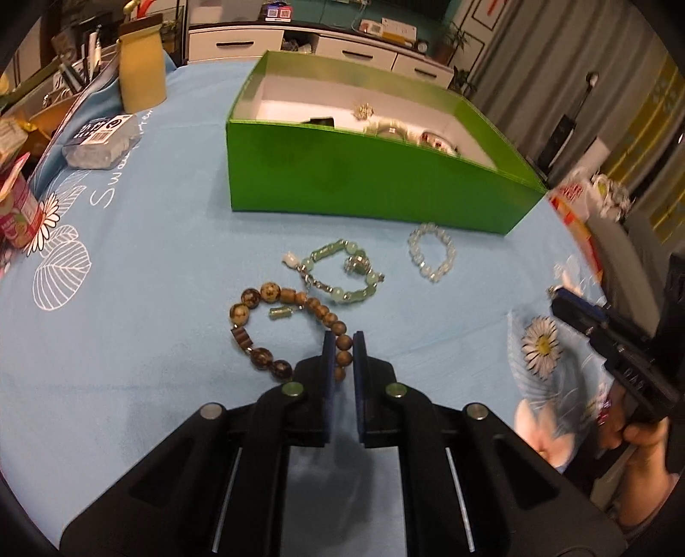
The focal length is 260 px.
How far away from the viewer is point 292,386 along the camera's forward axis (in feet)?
0.263

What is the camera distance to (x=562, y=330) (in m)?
0.206

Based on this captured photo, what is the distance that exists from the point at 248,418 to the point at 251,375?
5.9 centimetres

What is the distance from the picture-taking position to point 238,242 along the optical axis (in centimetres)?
16.4

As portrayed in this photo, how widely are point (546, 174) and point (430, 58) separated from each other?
135.6 cm

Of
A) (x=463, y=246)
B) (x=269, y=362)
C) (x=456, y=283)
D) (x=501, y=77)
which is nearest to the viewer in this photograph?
(x=269, y=362)

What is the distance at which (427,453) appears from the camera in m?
0.051

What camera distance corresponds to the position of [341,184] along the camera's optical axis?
168 millimetres

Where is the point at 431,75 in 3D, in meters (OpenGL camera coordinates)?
(0.726, 1.606, -1.620)

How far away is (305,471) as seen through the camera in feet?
0.344

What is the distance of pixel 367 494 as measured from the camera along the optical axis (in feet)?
0.340

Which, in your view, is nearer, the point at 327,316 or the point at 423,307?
the point at 327,316

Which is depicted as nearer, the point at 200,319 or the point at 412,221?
the point at 200,319

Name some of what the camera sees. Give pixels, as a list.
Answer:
- wooden bead bracelet [283, 328]

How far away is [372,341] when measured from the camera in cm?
15.3

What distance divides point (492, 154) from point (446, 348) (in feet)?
0.787

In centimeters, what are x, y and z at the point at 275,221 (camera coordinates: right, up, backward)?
(-4.8, 3.5, -18.0)

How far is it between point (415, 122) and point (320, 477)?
1.331ft
